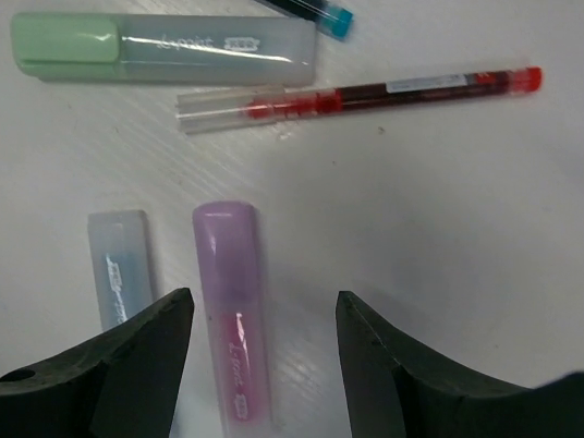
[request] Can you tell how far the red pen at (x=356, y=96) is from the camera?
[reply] The depth is 6.6 inches.
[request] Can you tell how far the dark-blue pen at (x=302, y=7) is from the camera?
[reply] The depth is 6.5 inches.
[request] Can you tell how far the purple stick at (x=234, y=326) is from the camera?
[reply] The depth is 7.6 inches.
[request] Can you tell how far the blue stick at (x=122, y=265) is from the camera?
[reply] The depth is 7.6 inches.
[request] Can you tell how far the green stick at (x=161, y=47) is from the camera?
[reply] The depth is 6.5 inches.
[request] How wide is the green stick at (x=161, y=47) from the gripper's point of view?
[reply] Close to 1.0 inches.
